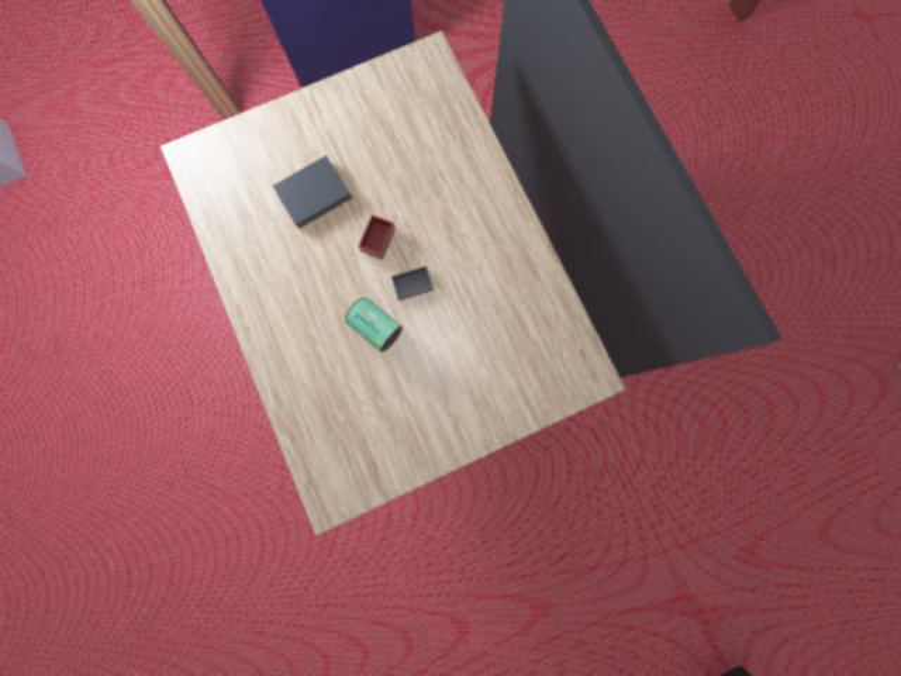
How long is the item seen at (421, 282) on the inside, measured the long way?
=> Approximately 76 mm.
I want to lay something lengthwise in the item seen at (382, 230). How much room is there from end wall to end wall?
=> Approximately 74 mm.
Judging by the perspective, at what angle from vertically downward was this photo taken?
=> Approximately 9 deg.
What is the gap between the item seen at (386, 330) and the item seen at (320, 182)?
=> Approximately 234 mm.
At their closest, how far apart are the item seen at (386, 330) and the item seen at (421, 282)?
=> Approximately 44 mm.
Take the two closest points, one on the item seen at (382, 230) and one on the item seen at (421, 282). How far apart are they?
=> Approximately 48 mm.
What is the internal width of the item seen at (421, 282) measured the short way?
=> Approximately 48 mm.
